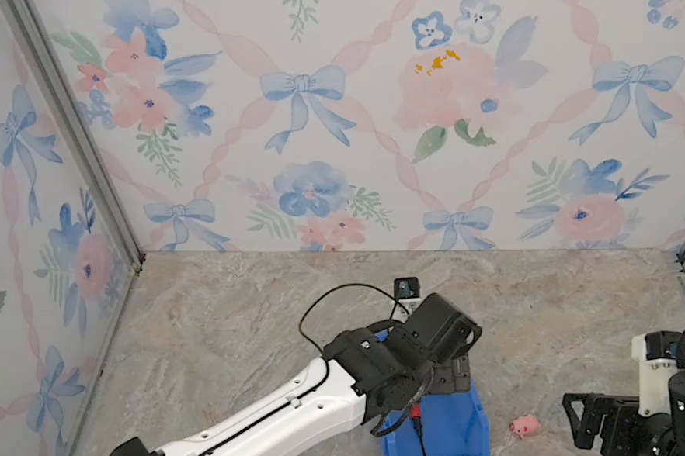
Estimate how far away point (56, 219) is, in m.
1.00
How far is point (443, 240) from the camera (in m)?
1.24
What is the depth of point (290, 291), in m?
1.17
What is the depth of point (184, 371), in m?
1.05
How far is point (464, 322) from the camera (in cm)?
60.1
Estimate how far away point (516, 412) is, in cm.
99.6
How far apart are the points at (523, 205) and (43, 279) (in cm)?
88.3
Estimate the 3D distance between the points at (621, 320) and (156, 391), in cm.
87.4
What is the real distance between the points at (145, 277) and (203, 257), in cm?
12.3
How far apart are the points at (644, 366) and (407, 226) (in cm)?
66.3
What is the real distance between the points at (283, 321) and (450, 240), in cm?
39.5
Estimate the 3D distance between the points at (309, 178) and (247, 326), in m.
0.31
